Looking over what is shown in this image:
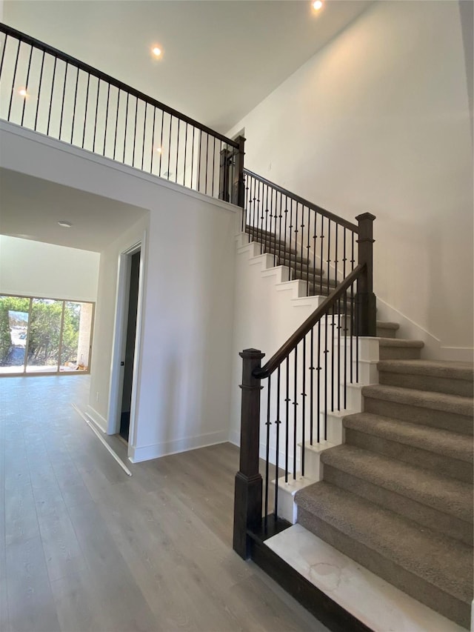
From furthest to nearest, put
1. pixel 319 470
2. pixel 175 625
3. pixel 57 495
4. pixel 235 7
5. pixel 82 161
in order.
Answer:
pixel 235 7 > pixel 82 161 > pixel 57 495 > pixel 319 470 > pixel 175 625

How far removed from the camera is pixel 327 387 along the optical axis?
2.69m

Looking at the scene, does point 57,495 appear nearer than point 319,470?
No

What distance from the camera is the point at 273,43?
4629 mm

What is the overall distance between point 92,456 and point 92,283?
7.86 metres

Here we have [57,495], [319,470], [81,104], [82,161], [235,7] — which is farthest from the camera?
[81,104]

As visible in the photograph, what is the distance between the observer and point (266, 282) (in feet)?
11.5

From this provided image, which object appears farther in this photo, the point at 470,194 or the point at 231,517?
the point at 470,194

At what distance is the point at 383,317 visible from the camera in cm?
359

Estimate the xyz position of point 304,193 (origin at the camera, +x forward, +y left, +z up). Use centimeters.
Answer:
(475, -109, 200)

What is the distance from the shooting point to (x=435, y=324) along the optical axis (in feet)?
10.3

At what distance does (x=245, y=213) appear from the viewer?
415 cm

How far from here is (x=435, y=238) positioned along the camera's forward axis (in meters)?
3.16

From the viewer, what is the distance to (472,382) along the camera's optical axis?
6.59 ft

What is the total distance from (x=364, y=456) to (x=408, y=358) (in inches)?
58.3

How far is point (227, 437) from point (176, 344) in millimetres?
1421

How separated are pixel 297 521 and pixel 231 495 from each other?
780 millimetres

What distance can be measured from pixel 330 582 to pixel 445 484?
2.62 ft

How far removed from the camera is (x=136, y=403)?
3.15m

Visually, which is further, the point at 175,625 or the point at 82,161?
the point at 82,161

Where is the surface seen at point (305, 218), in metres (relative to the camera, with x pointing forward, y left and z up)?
(4.74, -1.11, 1.59)

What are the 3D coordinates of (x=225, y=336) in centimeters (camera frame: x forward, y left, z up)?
(385, 15, -27)

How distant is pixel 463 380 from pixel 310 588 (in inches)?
65.0
